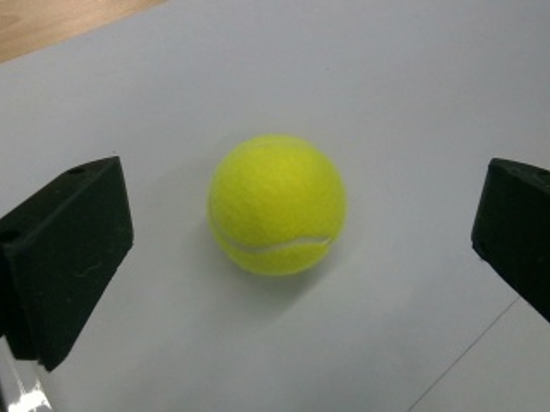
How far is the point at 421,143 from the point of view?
24.7cm

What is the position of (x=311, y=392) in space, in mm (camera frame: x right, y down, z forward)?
(18, 90, 179)

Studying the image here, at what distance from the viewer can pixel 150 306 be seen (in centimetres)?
18.6

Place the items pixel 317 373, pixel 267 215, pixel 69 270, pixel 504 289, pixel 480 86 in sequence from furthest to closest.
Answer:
pixel 480 86 > pixel 504 289 > pixel 317 373 > pixel 267 215 > pixel 69 270

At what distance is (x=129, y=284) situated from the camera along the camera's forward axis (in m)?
0.19

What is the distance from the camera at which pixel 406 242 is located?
0.22 meters

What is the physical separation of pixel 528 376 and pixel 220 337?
16.4 centimetres

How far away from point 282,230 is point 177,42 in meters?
0.18

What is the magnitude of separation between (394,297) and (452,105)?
0.15m

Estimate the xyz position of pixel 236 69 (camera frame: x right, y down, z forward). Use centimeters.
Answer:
(-2.6, -9.3, 25.3)

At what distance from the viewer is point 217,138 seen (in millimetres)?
230

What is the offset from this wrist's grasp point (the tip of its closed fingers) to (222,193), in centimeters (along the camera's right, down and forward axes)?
(-2.8, -0.1, 5.3)

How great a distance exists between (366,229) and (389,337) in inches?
2.37

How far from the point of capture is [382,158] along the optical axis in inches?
9.37

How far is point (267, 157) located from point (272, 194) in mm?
17

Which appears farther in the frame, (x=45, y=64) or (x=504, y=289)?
(x=45, y=64)

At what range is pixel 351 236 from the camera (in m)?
0.21

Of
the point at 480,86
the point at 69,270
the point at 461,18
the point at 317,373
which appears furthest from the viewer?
the point at 461,18

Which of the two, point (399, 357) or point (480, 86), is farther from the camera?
point (480, 86)

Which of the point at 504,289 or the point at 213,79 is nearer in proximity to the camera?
the point at 504,289

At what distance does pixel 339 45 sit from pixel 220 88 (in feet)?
0.32

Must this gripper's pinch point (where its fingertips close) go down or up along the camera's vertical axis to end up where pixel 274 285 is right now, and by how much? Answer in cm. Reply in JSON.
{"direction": "down", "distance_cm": 4.7}

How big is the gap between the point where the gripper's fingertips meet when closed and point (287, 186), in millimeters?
44

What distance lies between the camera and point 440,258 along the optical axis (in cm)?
21.6

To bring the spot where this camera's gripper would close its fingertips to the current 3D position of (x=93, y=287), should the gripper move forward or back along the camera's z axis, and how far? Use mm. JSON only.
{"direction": "back", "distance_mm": 30}

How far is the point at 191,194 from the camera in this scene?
21.3 cm

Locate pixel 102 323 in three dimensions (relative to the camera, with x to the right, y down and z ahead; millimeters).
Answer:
(-83, 57, 180)
